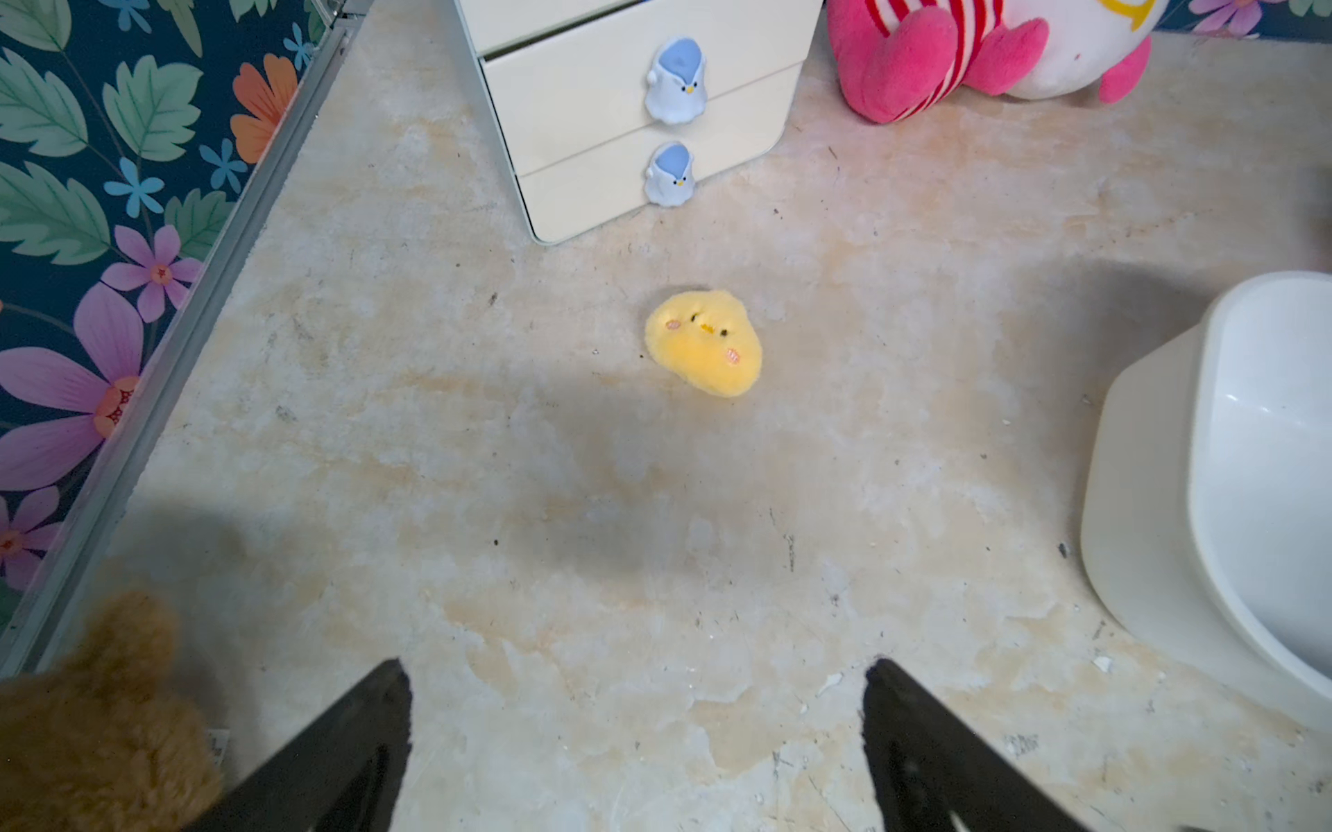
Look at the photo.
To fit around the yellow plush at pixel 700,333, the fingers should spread 6.2cm.
